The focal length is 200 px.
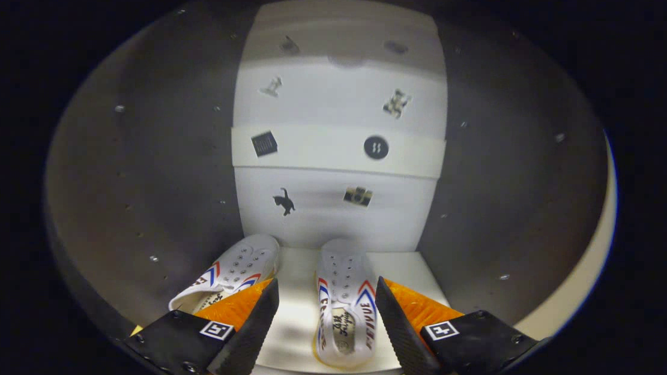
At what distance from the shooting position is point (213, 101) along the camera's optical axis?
0.686 feet

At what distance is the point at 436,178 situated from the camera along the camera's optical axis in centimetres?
30.3

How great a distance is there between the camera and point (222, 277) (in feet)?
0.62

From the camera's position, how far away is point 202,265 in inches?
7.76

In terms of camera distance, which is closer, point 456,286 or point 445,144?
point 456,286

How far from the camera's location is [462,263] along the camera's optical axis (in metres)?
0.20

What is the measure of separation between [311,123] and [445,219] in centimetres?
26.5

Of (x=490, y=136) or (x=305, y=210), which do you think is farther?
(x=305, y=210)

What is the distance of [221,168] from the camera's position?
0.26m

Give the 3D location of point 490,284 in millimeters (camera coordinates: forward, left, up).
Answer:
(134, -171, -112)

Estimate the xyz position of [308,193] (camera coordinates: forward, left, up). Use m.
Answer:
(0.315, 0.041, -0.011)

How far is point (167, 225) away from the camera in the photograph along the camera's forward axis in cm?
14.5

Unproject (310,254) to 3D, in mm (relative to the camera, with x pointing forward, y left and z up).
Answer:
(322, 40, -133)

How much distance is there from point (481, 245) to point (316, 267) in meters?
0.24

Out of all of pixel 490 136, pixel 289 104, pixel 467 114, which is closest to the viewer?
pixel 490 136

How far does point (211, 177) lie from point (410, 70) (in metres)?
0.36

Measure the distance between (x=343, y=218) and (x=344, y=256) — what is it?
7.6 cm

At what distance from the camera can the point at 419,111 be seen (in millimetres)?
273

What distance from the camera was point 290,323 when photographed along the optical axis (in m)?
0.17

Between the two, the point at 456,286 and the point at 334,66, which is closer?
the point at 456,286

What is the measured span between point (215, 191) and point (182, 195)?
0.241 feet

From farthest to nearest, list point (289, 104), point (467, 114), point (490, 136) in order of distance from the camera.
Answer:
point (289, 104) → point (467, 114) → point (490, 136)

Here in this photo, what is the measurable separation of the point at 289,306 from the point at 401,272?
7.34 inches
